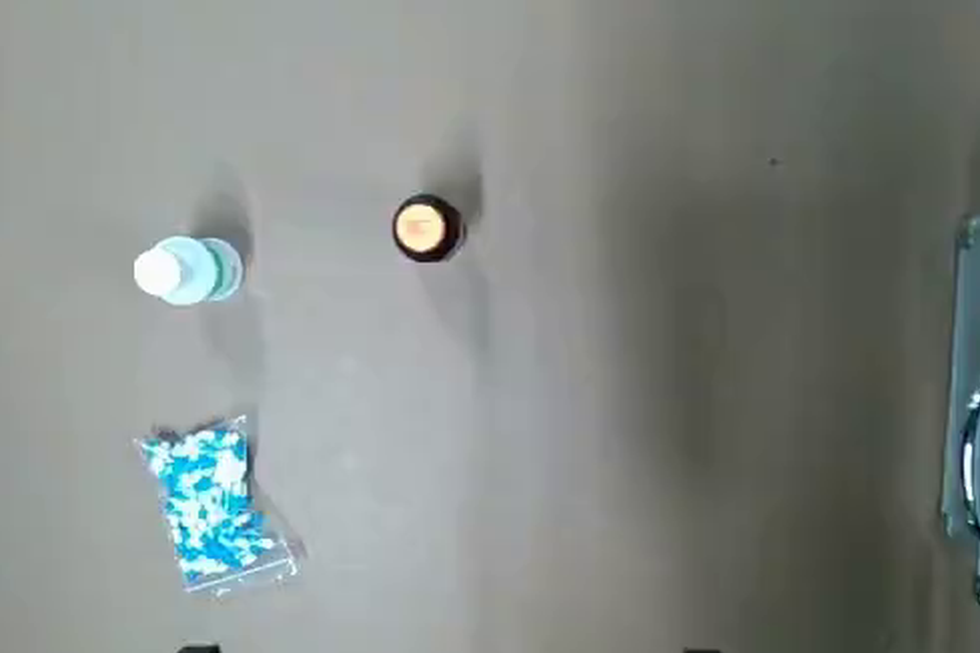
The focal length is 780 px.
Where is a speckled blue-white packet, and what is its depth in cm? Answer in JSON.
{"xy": [229, 547], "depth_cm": 62.9}
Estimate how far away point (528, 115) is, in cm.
56.5
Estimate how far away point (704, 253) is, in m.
0.582
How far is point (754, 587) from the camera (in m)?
0.632
